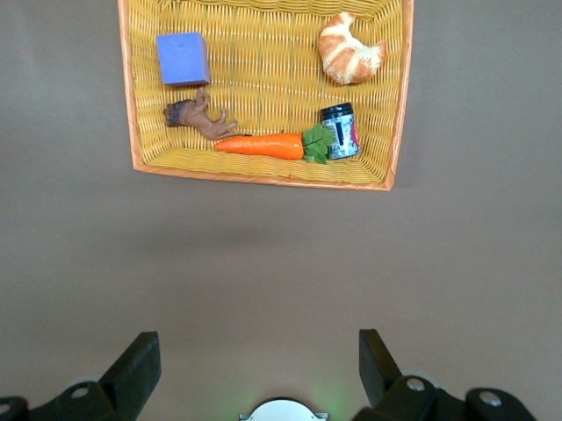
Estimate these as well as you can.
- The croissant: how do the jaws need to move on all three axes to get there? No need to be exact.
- 112 mm right, 233 mm up and 340 mm forward.
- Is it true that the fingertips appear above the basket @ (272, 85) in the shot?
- No.
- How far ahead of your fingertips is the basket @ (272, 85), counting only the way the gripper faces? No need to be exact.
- 395 mm.
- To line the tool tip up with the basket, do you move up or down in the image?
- Up.
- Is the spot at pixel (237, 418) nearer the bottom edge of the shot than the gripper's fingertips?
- Yes.
